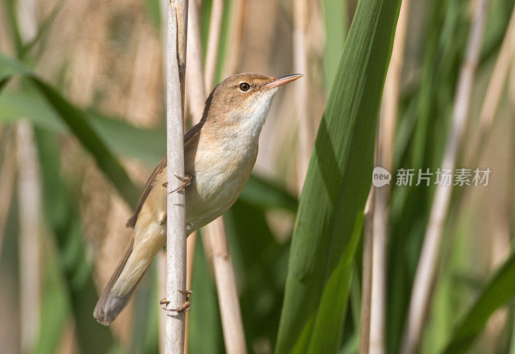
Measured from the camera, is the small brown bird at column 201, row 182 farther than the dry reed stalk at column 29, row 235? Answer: no
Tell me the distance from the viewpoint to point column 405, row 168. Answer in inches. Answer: 16.1 in
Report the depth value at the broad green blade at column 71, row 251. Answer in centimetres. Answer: 43.6 cm
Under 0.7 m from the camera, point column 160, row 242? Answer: yes
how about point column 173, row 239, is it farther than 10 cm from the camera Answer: yes
